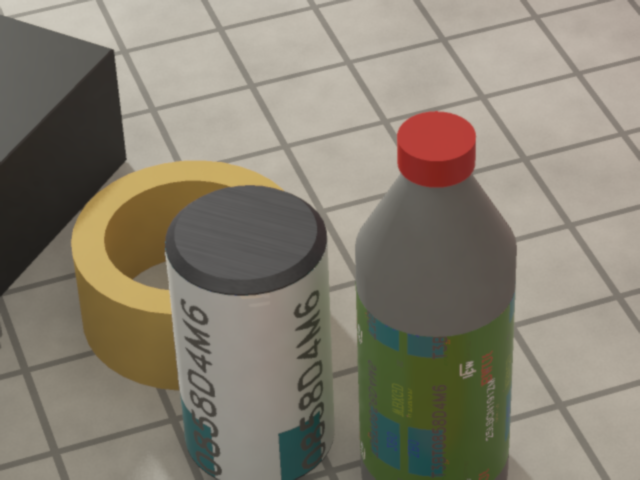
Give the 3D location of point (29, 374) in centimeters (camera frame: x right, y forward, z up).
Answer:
(-13.3, 99.9, -6.2)

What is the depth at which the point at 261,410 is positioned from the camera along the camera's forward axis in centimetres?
90.6

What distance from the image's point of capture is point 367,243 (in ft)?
2.798

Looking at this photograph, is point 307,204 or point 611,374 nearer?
point 307,204

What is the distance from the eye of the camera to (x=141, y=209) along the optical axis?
102.5 cm

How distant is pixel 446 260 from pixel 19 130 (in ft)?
0.885

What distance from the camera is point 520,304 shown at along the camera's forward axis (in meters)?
1.024

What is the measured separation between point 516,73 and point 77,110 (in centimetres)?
24.6

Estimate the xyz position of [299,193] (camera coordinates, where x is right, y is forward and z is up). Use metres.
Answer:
(-0.010, 1.089, 0.023)

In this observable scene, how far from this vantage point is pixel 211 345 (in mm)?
886

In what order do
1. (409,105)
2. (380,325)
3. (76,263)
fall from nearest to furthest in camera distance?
(380,325) < (76,263) < (409,105)

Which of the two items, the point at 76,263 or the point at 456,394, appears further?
the point at 76,263

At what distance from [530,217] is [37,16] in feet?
1.034

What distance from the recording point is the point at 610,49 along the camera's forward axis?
1170 mm

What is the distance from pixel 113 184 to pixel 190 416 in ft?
0.472

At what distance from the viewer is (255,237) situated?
881 mm

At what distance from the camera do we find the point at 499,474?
3.036ft
